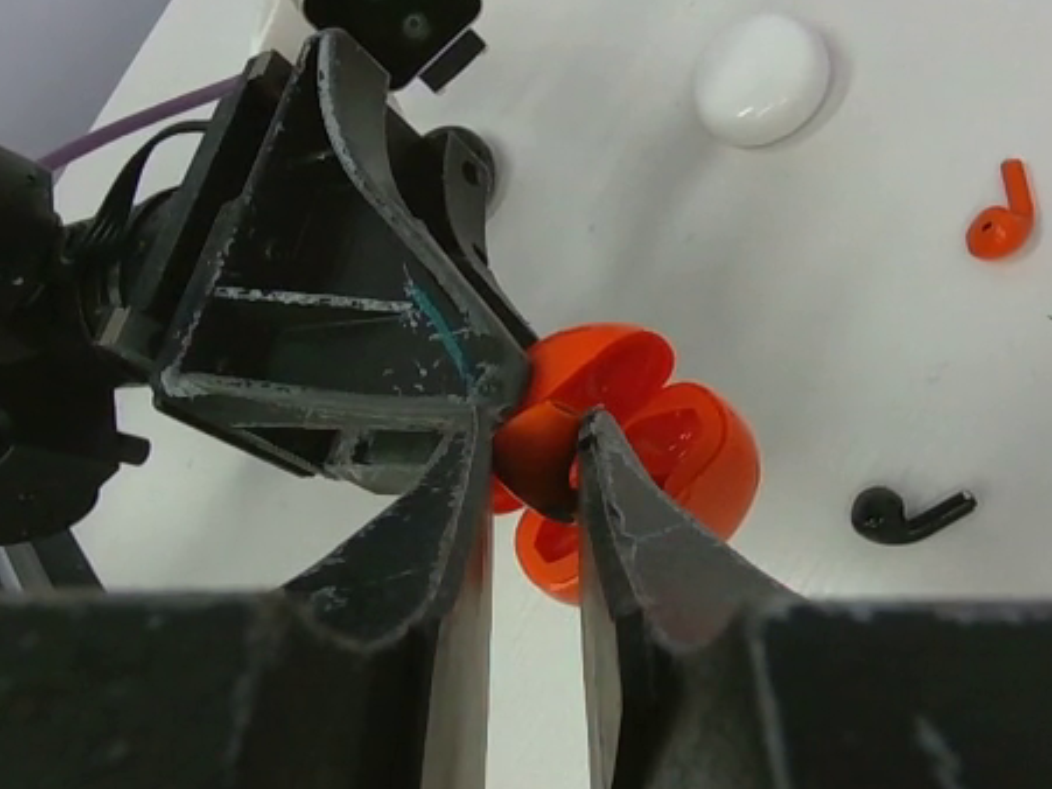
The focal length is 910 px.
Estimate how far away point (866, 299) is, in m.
0.28
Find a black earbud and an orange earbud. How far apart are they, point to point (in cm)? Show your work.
Black earbud: at (880, 519), depth ≈ 24.9 cm
Orange earbud: at (1004, 227), depth ≈ 25.6 cm
Offset in the image plane ≈ 8.9 cm
Depth offset = 25.6 − 24.9 = 0.7 cm
Straight-line distance = √(offset in the image plane² + depth offset²) = √(8.9² + 0.7²) = 8.9 cm
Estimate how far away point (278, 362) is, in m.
0.19
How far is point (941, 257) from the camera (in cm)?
27.5
